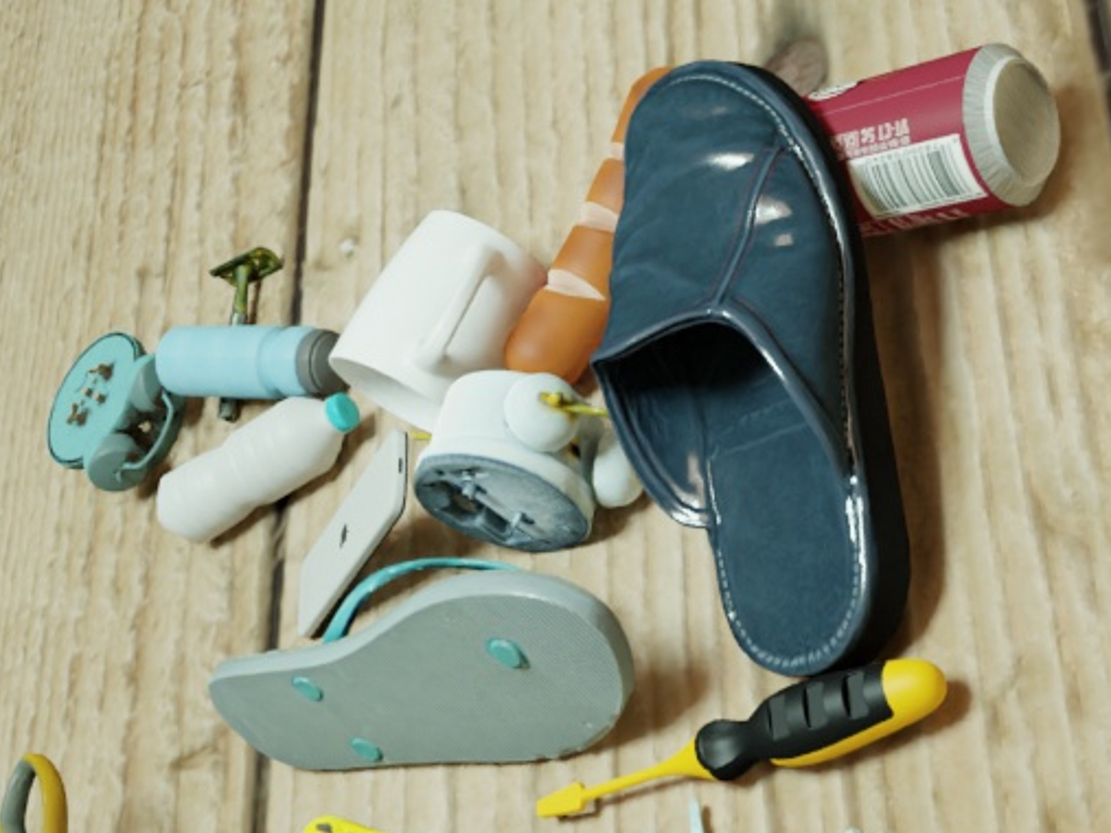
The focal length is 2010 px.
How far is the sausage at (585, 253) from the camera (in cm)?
93.9
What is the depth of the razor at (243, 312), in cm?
117.5
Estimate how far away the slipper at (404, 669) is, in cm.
89.5
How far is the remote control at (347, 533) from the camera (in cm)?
97.6
